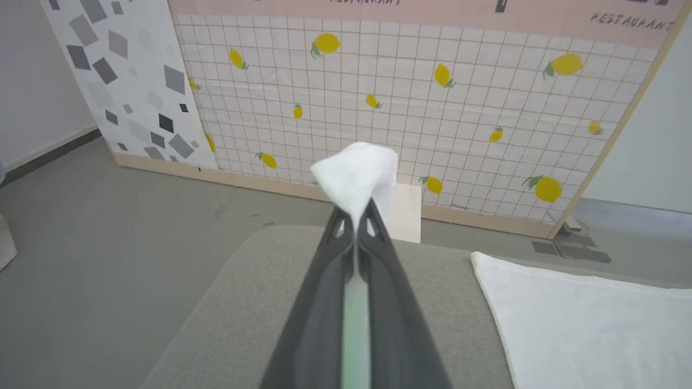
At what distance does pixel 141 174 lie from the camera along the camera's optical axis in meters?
1.230

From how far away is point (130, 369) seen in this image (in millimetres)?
598

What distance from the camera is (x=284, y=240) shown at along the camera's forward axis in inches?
17.33

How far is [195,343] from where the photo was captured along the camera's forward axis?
0.299 meters

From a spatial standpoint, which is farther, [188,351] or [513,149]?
[513,149]

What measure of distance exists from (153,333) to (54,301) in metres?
0.359

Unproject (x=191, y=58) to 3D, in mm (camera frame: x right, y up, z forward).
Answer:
(-486, 405, 829)

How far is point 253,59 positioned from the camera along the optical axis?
0.789 meters

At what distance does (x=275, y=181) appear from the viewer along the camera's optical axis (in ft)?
3.498

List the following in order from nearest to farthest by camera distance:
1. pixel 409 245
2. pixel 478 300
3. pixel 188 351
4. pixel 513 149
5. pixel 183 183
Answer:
pixel 188 351, pixel 478 300, pixel 409 245, pixel 513 149, pixel 183 183

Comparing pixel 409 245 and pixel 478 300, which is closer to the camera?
pixel 478 300

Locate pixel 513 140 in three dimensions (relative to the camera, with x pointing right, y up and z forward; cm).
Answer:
(48.4, 12.8, 75.1)

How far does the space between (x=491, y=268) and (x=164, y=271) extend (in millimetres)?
895

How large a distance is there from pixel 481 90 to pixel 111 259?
4.071 feet

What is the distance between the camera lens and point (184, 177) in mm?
1200

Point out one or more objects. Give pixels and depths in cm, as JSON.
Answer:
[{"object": "lemon-patterned wall panel", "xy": [432, 81], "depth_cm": 71.4}]

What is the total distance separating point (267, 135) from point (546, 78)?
835 millimetres

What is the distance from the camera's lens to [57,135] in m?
1.285
